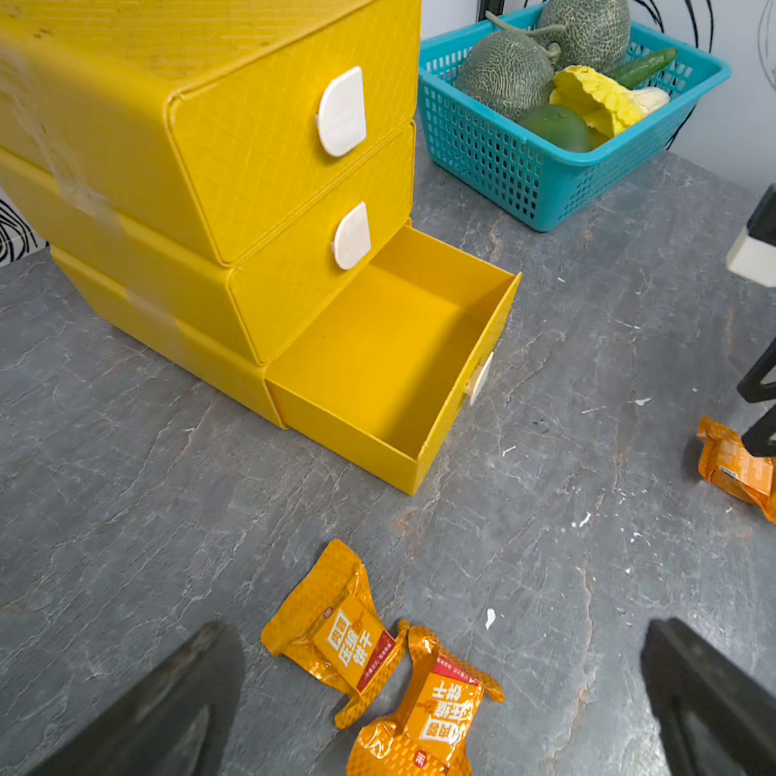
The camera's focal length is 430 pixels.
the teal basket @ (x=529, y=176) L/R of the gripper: right
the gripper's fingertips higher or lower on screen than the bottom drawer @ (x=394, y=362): lower
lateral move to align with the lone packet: 10 inches right
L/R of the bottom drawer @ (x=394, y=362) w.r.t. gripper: left
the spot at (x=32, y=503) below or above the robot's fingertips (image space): above
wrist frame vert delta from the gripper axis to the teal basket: 3 inches up
